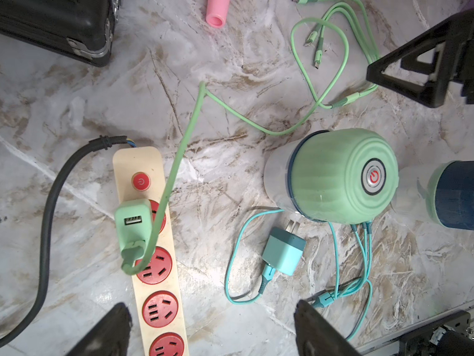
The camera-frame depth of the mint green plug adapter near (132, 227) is 16 centimetres.
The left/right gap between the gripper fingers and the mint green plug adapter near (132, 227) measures 6 centimetres left.
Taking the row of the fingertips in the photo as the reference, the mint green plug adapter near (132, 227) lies above it.
